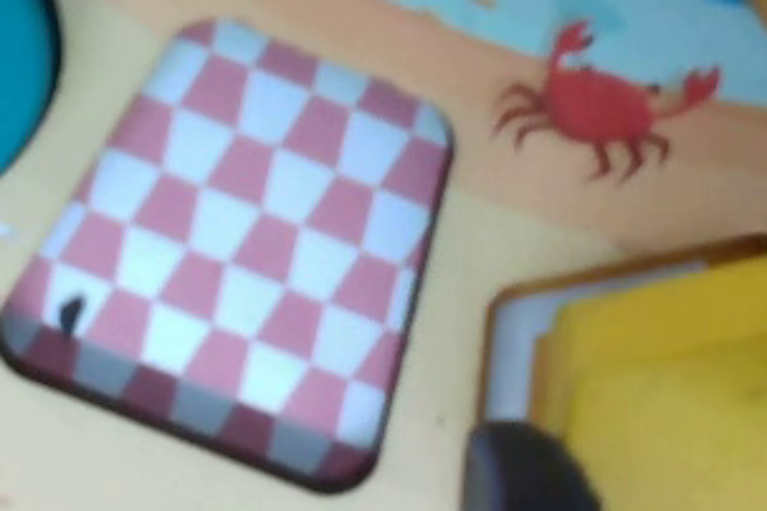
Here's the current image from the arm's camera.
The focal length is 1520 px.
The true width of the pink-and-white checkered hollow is 24 millimeters.
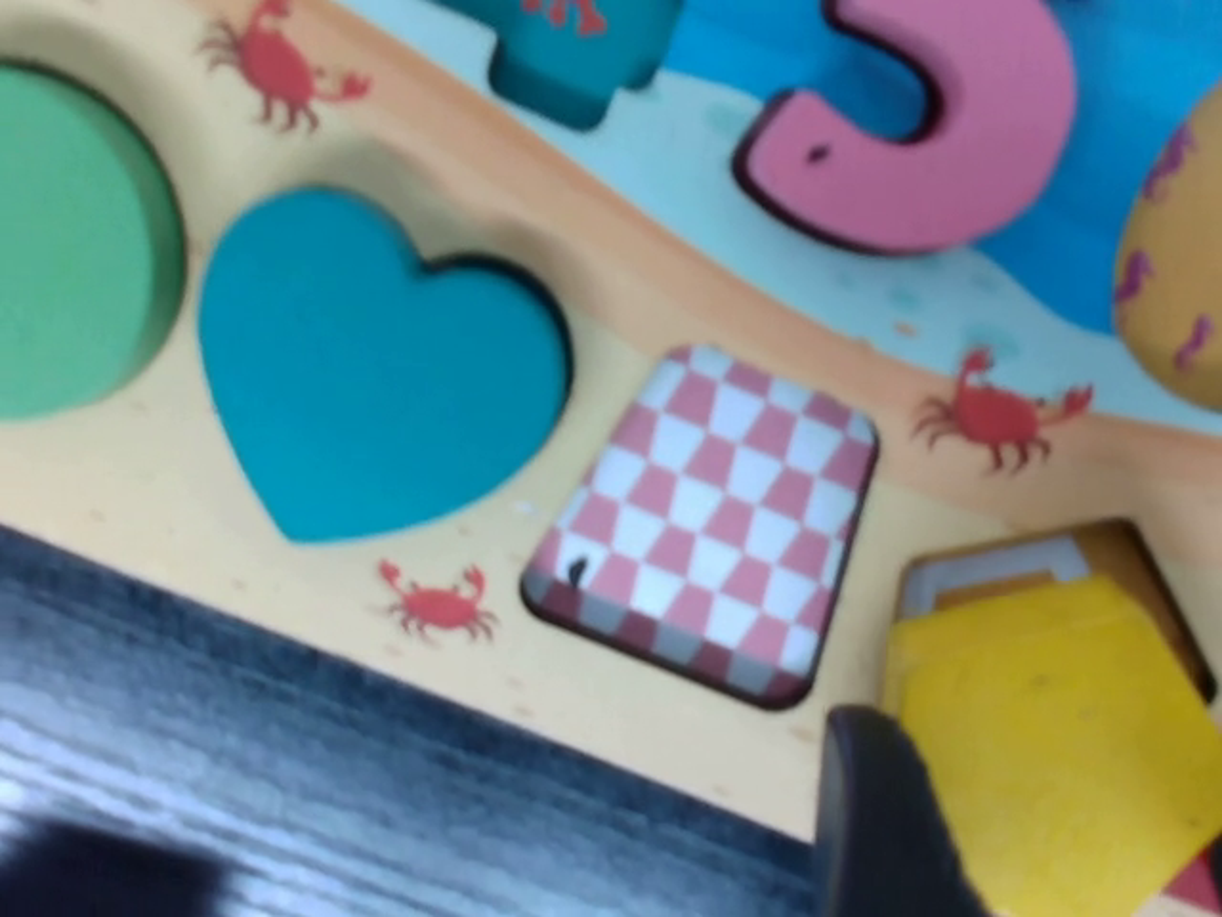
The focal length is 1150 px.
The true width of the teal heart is 28 millimeters.
